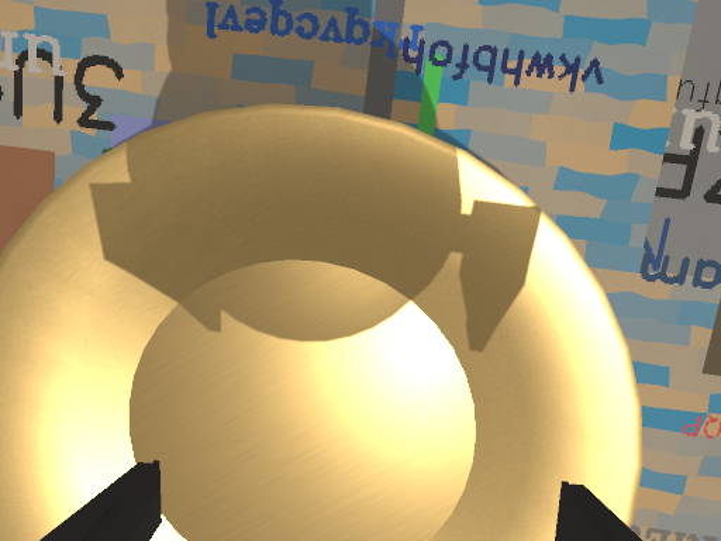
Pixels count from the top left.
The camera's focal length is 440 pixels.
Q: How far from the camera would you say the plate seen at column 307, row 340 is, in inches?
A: 6.3 inches
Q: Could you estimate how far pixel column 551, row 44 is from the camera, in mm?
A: 146 millimeters
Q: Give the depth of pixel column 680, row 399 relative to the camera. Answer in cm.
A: 16.2 centimeters
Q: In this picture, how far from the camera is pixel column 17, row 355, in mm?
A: 152 millimeters
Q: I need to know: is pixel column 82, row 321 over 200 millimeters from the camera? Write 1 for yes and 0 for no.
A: 0
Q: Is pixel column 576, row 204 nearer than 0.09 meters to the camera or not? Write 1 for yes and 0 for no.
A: 0
